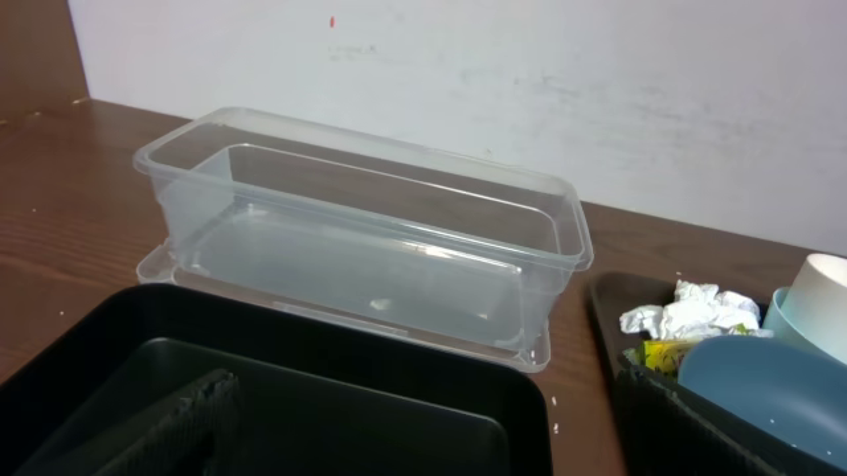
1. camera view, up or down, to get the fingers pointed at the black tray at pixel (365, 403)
down
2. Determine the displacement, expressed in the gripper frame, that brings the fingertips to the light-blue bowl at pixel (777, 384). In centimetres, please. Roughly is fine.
27 to the right; 17 down; 17 forward
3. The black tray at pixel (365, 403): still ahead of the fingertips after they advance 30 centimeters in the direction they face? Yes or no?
no
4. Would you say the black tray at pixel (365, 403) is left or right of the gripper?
left
